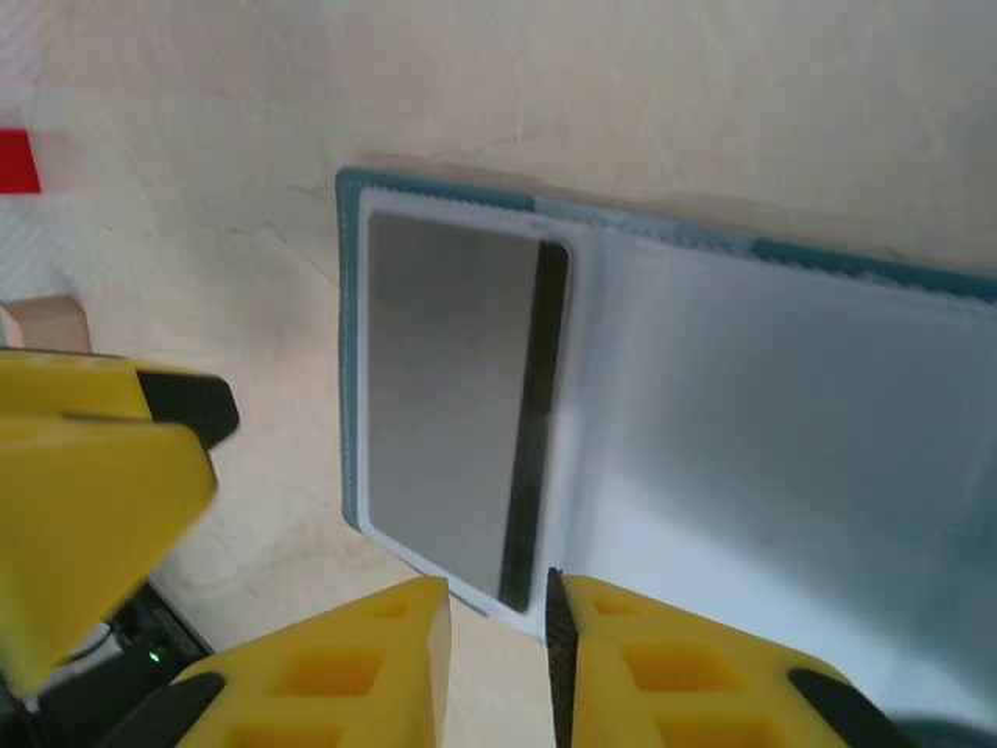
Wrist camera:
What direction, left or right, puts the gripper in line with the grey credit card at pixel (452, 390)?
Left.
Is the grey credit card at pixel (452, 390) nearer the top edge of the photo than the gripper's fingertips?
Yes.
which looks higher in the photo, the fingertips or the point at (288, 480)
The point at (288, 480) is higher in the photo.
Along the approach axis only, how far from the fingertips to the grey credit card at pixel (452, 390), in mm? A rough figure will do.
Around 53 mm to go.
